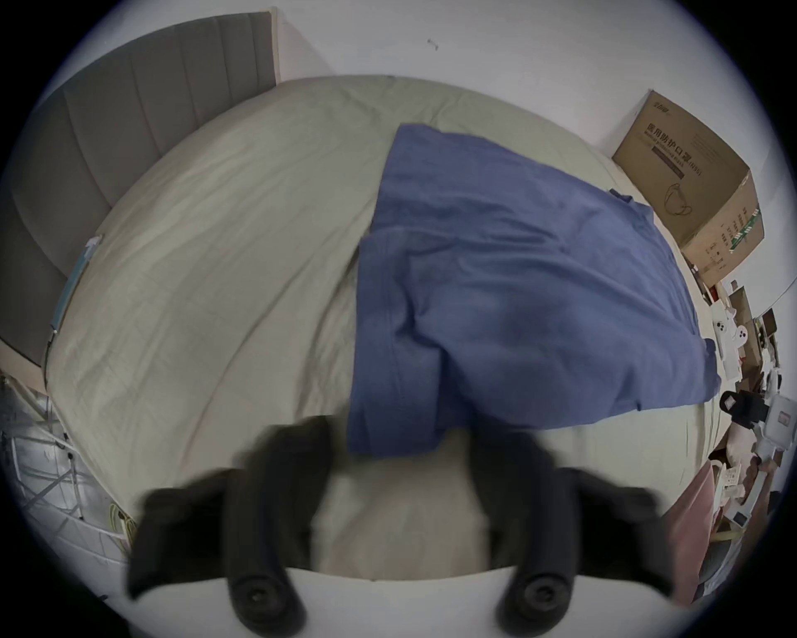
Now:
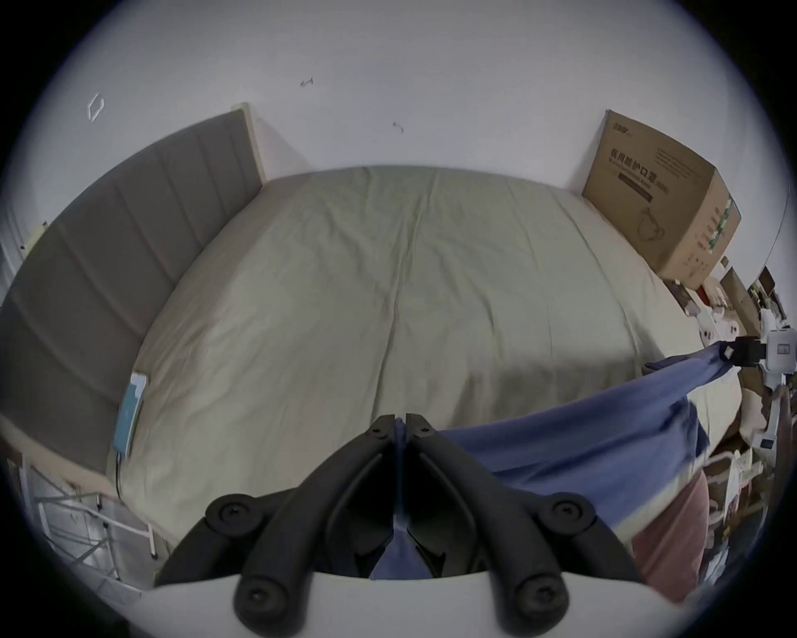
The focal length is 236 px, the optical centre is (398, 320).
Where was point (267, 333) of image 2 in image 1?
[245, 163]
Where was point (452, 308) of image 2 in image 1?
[484, 164]
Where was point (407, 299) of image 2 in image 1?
[430, 146]
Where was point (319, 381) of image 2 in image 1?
[295, 196]
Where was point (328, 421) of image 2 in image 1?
[293, 239]
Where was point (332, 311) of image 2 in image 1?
[333, 143]
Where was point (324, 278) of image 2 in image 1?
[330, 124]
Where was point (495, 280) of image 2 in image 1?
[531, 163]
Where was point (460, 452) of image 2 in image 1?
on the gripper
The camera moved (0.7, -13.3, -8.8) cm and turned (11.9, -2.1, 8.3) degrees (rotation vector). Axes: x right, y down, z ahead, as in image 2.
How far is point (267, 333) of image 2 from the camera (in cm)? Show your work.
Same point in image 1: (245, 163)
Lens distortion: too large to triangulate
Depth: about 32.7 cm
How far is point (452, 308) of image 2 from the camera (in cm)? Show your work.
Same point in image 1: (484, 164)
Lens distortion: too large to triangulate
Depth: about 35.5 cm
